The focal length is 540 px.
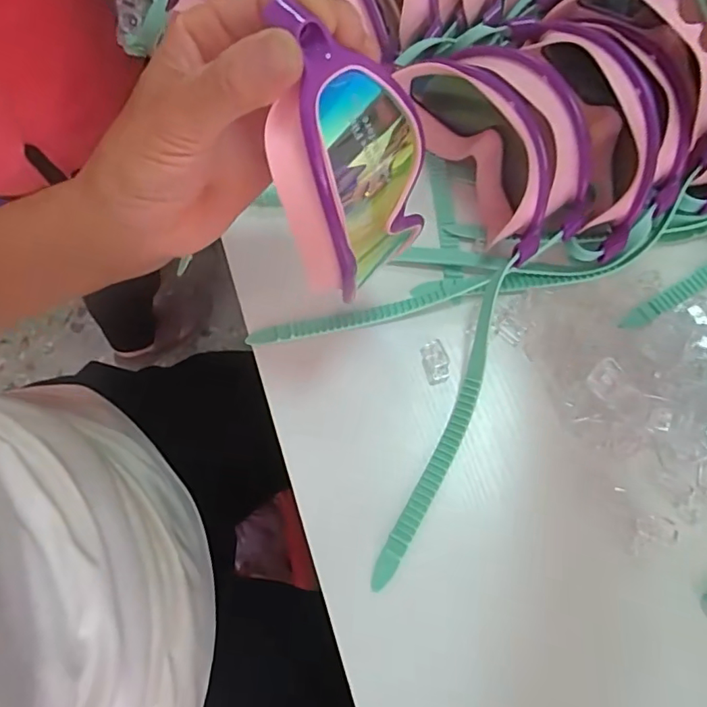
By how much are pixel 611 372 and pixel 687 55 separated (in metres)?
0.187

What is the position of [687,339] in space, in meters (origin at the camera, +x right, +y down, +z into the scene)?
(0.197, -0.009, 0.318)

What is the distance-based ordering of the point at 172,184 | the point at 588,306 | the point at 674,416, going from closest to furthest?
the point at 172,184, the point at 674,416, the point at 588,306

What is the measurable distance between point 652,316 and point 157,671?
0.382 metres

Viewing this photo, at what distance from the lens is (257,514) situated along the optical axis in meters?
0.587

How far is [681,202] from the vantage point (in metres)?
0.327

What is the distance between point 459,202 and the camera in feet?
1.183

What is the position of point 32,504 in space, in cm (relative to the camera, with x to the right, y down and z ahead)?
(-17.7, 8.3, 29.5)

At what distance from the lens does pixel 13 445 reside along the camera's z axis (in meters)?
0.303

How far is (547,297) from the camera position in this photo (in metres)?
0.332

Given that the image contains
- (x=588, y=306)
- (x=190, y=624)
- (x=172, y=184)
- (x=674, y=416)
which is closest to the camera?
(x=172, y=184)

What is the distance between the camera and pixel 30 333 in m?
1.078

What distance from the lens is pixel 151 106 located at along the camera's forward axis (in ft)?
0.681

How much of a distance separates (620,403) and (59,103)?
0.523 meters

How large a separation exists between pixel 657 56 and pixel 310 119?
0.250m

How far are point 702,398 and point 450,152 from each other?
21.5 centimetres

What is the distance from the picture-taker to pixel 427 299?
1.086 feet

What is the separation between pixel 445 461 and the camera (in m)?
0.304

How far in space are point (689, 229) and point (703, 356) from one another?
0.085 metres

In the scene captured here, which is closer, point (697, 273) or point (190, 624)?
point (697, 273)

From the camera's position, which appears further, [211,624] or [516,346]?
[211,624]

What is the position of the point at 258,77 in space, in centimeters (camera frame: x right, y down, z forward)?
(-3.3, -9.5, 18.2)
